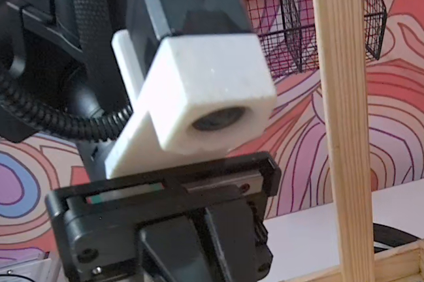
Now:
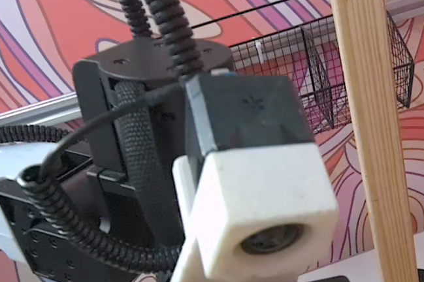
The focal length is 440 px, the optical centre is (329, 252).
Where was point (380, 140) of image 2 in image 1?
[345, 84]
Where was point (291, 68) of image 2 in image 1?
[263, 4]
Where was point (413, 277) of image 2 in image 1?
[368, 229]
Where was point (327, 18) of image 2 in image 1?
out of view
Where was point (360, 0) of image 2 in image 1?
out of view
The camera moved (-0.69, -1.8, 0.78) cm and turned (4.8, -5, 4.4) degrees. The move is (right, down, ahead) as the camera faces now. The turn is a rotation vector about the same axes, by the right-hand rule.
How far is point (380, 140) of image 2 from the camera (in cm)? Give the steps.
Match in image 1: (345, 84)
Lens distortion: small, but non-square pixels can throw off triangulation
Depth ≈ 46.6 cm
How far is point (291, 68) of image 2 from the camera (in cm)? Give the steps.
Match in image 1: (263, 4)
Lens distortion: small, but non-square pixels can throw off triangulation
Depth ≈ 70.7 cm
